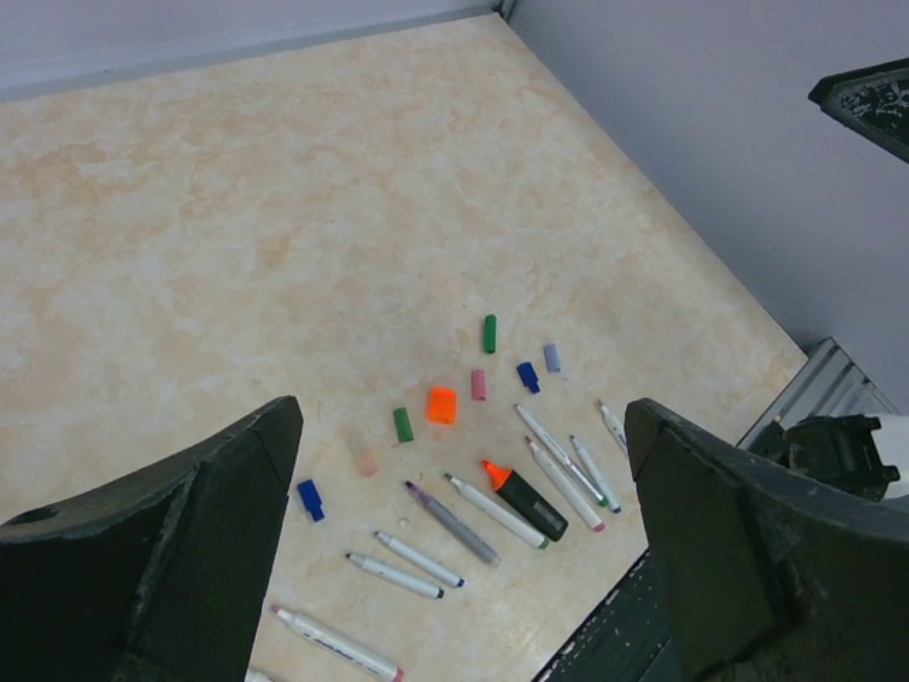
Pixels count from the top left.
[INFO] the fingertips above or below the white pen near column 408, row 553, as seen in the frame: above
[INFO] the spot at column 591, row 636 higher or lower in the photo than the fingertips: lower
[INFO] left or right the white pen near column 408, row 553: left
